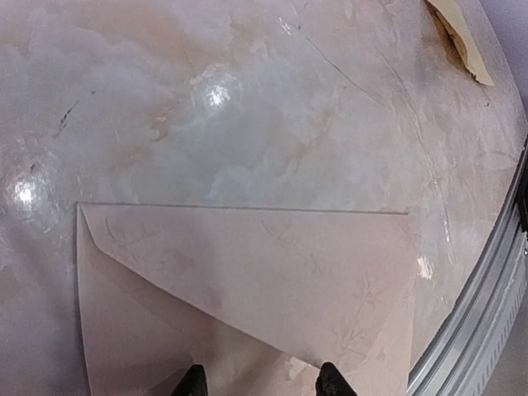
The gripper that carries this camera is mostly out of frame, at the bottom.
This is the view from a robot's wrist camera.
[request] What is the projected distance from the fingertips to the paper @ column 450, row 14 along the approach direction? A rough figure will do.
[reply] Roughly 26 centimetres.
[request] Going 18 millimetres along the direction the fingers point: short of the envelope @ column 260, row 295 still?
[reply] Yes.
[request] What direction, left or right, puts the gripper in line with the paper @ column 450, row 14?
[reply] The paper @ column 450, row 14? right.
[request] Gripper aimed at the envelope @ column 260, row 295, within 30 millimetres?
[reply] Yes.
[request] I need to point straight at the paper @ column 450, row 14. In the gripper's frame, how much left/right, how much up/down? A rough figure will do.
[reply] It's 21 centimetres to the right and 17 centimetres up.
